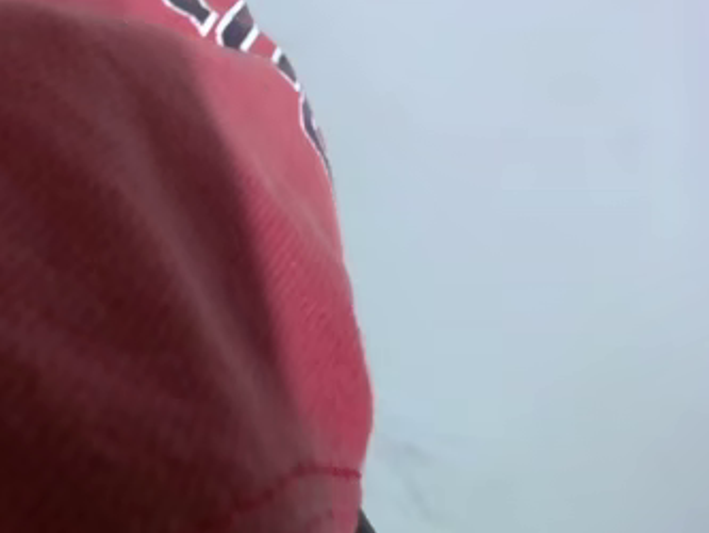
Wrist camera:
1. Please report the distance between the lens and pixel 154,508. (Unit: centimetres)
6 centimetres.
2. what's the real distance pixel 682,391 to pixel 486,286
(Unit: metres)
Best guess: 0.08 metres.
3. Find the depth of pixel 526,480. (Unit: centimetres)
The camera is 33 centimetres from pixel 526,480.
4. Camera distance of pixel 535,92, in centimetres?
Estimated at 25 centimetres.
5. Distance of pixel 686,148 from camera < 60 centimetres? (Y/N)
Y.
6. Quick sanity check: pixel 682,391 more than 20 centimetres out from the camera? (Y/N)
Y.
